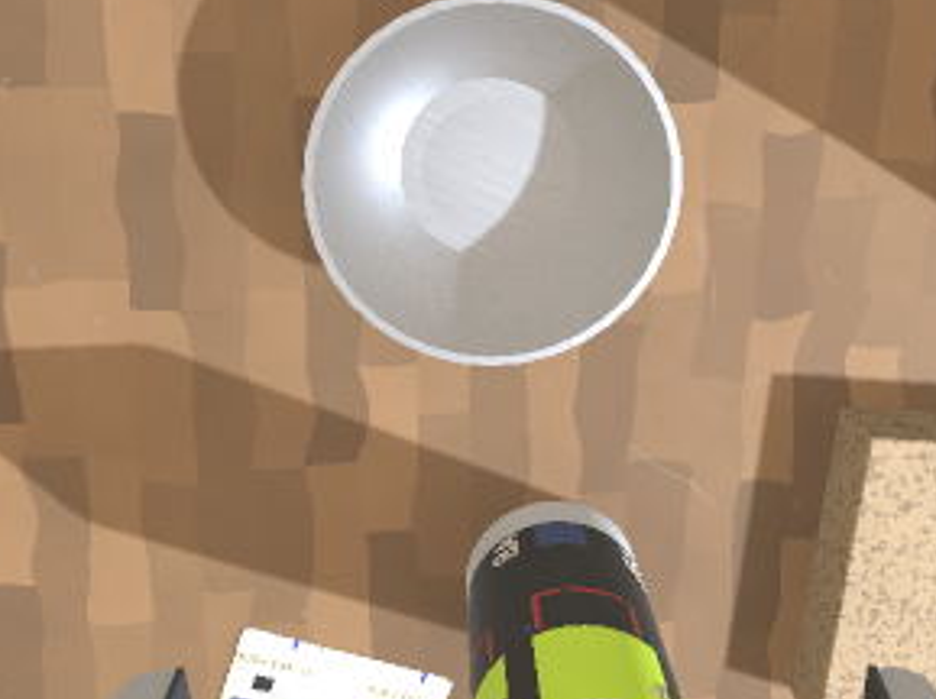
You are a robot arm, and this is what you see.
Relative to the hand, does the bottle fall on the left or right? Return JSON.

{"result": "right"}

With 120 millimetres more along my pointing direction, would I still be short of the bowl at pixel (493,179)? Return JSON.

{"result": true}

Ignoring left-right and up-down, how far ahead of the fingers along the tool axis is the bottle (mm)? Return JSON.

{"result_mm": 109}

Find the left/right offset of the bowl relative to the tips of the gripper. Answer in mm. Return JSON. Count right as positive.

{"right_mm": -9}

By how much, and which way, is point (503,671) off to the side of the gripper (mm)? Return JSON. Use signs: + is right.

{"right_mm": -5}

